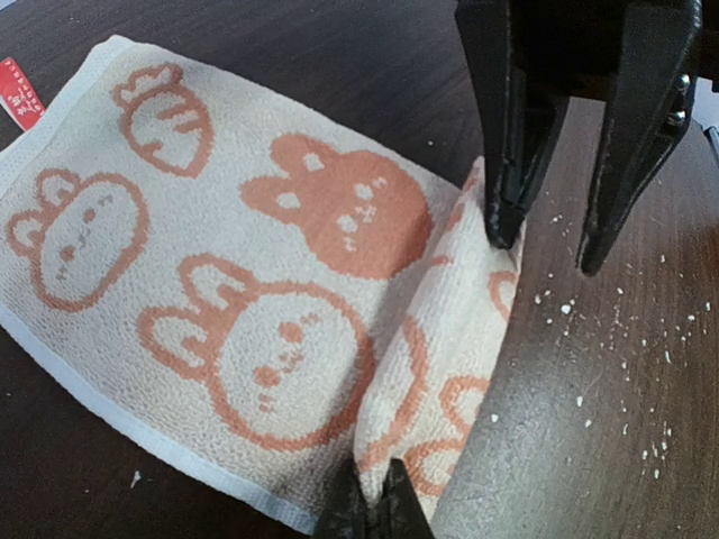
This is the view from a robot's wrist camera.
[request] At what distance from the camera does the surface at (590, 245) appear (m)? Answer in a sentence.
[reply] The camera is separated from the surface at (590, 245) by 0.091 meters.
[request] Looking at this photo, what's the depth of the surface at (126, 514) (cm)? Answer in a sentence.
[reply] In camera coordinates, the surface at (126, 514) has a depth of 8.1 centimeters.
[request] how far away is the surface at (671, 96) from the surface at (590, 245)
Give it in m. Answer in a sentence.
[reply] As the crow flies, the surface at (590, 245) to the surface at (671, 96) is 0.046 meters.
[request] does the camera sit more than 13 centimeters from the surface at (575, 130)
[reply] yes
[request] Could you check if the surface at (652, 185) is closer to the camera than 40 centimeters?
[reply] yes
